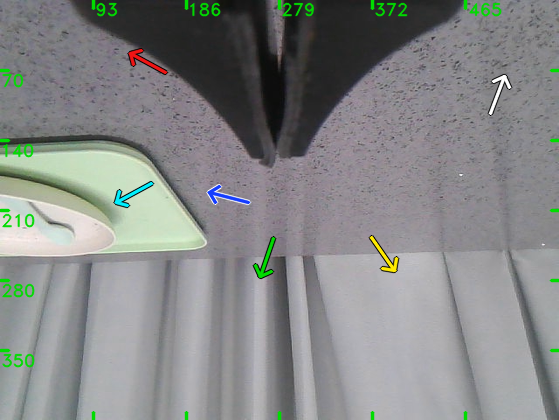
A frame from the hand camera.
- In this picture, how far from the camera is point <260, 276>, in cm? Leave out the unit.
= 65.7
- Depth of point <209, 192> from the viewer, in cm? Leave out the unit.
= 41.9
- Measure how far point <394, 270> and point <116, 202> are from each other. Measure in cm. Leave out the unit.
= 41.1
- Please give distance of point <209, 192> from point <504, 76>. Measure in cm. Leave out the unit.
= 26.4
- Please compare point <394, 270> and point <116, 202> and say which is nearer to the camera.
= point <116, 202>
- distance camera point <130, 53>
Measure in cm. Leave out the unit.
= 23.7
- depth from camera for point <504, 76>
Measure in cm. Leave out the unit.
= 26.2
